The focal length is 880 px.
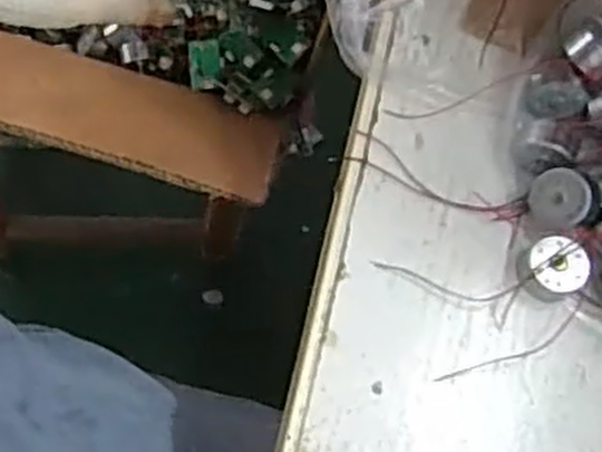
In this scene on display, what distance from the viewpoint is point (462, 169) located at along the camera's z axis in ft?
1.255

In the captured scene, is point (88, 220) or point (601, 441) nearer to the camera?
point (601, 441)

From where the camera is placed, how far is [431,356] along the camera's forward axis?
353mm

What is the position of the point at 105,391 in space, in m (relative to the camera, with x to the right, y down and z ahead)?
(-0.094, 0.079, 0.413)

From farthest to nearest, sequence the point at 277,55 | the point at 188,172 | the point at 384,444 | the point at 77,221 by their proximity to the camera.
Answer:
the point at 77,221 → the point at 277,55 → the point at 188,172 → the point at 384,444

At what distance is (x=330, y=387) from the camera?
0.341m

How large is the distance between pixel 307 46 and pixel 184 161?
0.124 meters

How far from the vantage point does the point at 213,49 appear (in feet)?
1.839

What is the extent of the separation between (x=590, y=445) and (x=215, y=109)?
29.6cm

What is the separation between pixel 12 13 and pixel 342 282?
0.200 m

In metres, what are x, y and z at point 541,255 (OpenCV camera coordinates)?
(0.093, 0.011, 0.364)

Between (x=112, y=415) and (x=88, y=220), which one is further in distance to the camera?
(x=88, y=220)

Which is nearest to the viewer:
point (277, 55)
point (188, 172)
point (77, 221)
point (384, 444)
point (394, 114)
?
point (384, 444)

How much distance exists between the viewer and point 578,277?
14.19 inches

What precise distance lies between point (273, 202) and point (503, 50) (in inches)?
23.50

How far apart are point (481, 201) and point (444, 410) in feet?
0.290

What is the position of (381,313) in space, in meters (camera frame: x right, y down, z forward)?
(0.031, 0.034, 0.356)

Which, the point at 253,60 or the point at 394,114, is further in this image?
the point at 253,60

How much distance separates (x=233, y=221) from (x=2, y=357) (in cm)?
60.2

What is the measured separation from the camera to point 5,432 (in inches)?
14.81

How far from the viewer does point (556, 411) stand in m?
0.354

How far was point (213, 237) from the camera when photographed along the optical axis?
1.015 metres

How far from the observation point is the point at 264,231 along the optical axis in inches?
39.71
